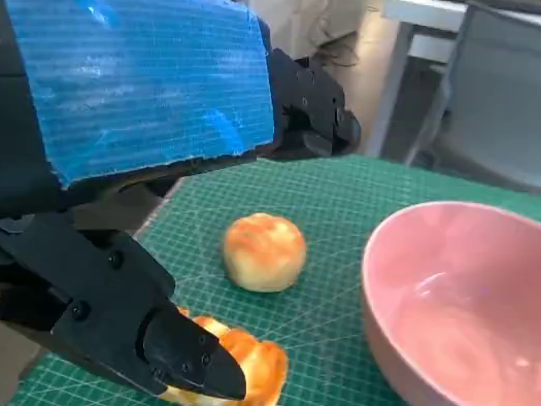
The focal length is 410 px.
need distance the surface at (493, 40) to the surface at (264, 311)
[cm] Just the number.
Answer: 88.5
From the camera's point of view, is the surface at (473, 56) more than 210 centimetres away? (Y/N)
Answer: N
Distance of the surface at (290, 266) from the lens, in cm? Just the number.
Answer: 34.4
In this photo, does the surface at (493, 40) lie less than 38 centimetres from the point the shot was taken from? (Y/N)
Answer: N
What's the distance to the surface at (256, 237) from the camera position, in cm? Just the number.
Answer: 34.8
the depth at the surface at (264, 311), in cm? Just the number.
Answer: 35.2
